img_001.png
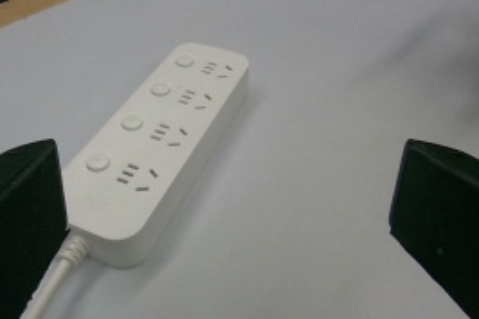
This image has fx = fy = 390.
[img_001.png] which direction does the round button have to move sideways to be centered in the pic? right
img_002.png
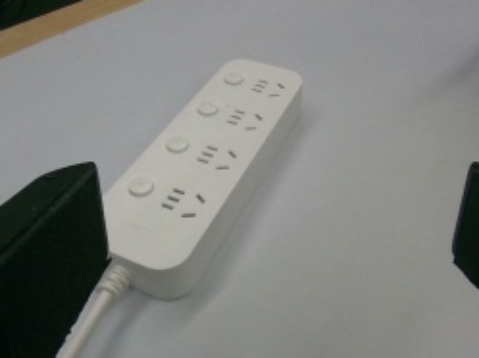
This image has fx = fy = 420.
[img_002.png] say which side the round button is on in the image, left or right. left
